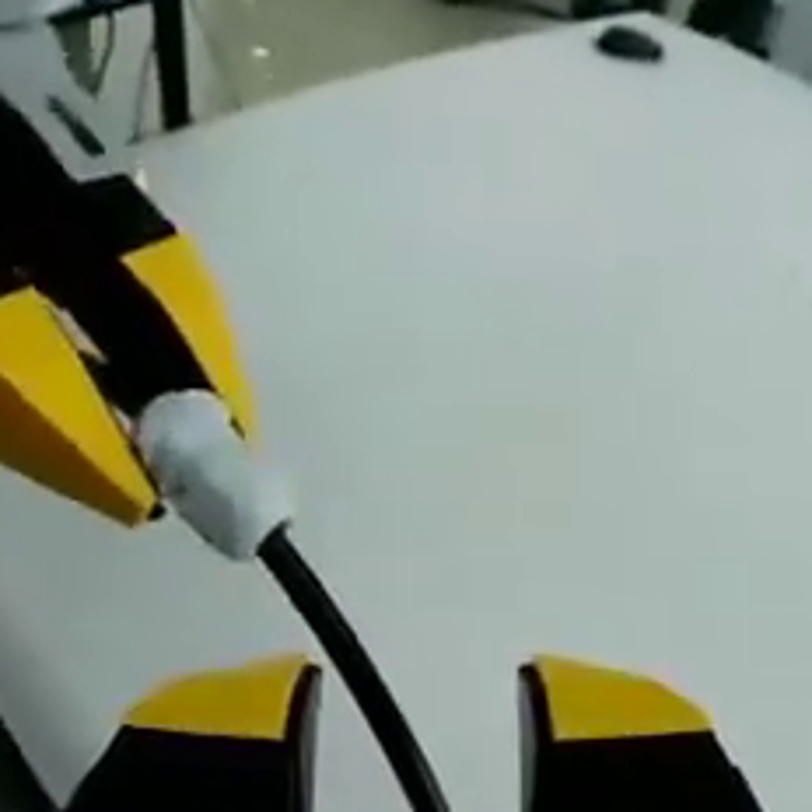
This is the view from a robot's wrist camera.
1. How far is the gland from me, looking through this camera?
12 cm.
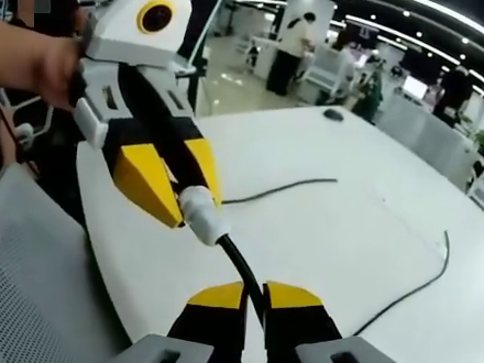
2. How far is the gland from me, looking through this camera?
11 cm.
